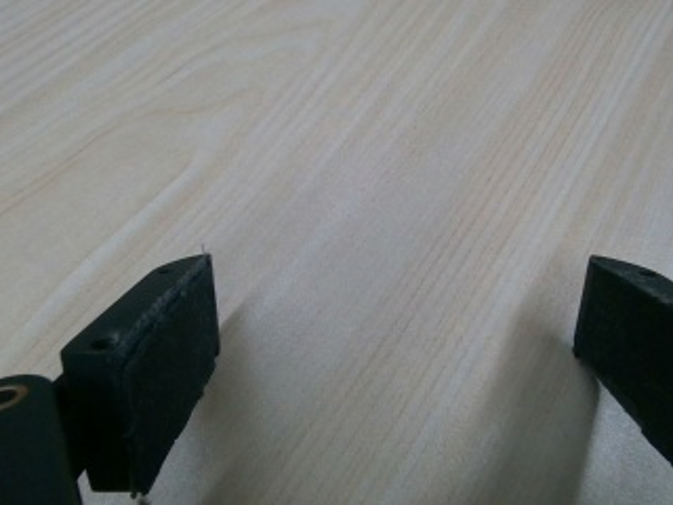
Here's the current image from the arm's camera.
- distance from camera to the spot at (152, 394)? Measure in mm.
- ~68 millimeters
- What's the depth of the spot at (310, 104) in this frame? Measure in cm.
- ~13.9 centimeters
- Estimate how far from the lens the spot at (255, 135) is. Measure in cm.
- ~13.4 centimeters
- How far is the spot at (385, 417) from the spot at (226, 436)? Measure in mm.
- ~33 millimeters
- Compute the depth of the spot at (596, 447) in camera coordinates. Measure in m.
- ~0.091 meters
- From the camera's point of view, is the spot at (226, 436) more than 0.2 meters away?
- no
